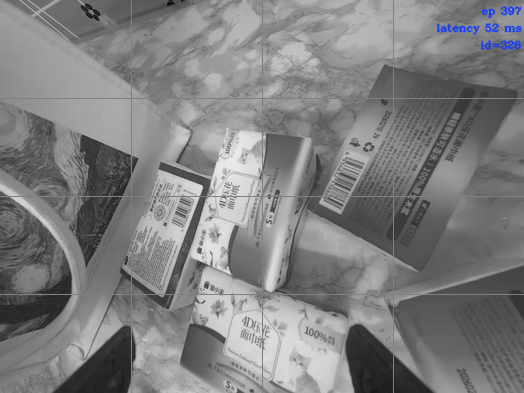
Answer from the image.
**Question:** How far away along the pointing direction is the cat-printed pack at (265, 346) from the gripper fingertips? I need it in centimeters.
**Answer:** Approximately 6.5 centimeters.

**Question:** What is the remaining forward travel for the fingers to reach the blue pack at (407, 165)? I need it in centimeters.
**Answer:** That'd be 11.1 centimeters.

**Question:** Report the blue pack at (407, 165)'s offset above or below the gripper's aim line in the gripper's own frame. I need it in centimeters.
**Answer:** Nudge it 2.9 centimeters up.

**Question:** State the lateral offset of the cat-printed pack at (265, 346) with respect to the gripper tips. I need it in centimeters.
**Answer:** Estimate: 2.4 centimeters right.

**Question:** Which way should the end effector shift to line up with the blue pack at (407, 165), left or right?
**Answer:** The blue pack at (407, 165)? right.

